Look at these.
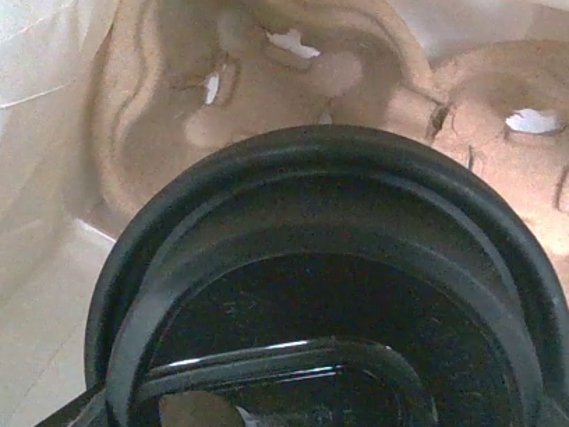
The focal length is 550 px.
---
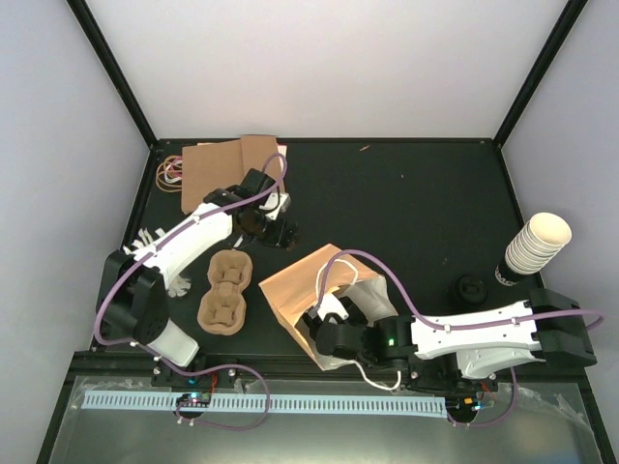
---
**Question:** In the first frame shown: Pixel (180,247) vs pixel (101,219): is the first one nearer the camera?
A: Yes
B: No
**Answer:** A: Yes

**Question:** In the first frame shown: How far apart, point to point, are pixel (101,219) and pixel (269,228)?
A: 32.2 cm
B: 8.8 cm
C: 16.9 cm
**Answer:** C: 16.9 cm

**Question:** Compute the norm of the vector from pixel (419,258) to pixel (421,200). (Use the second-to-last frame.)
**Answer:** 1.4 cm.

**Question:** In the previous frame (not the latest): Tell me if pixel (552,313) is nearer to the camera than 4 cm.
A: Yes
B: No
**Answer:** B: No

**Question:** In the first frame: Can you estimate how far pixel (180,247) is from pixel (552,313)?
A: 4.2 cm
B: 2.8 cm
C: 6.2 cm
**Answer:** C: 6.2 cm

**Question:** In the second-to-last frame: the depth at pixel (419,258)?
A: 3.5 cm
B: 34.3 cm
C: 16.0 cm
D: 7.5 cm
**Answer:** D: 7.5 cm

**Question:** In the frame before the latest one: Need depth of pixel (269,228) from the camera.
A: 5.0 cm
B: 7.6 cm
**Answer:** B: 7.6 cm

